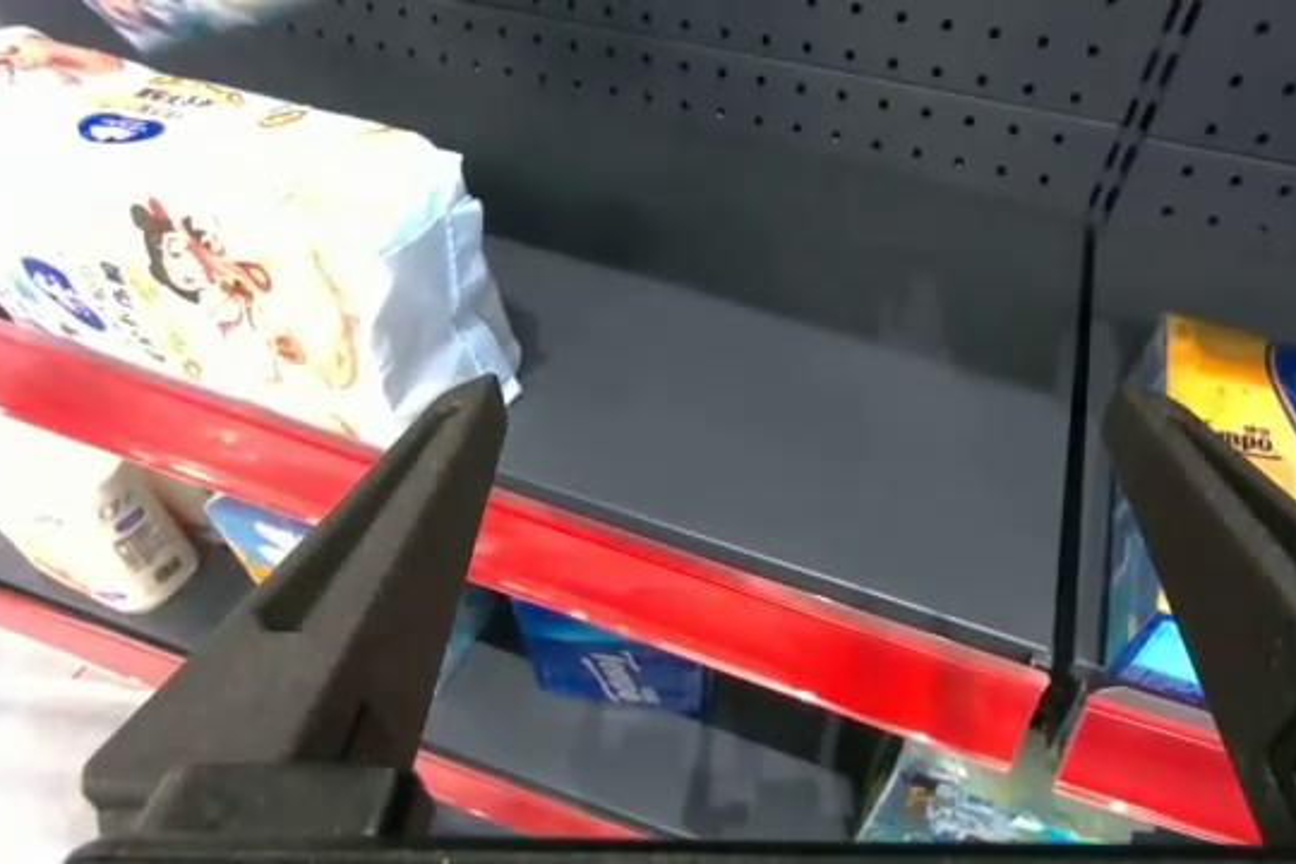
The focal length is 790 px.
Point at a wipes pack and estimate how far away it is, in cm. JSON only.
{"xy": [229, 231], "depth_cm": 24.6}
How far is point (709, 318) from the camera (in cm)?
38.1
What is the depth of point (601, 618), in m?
0.312
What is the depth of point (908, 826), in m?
0.519
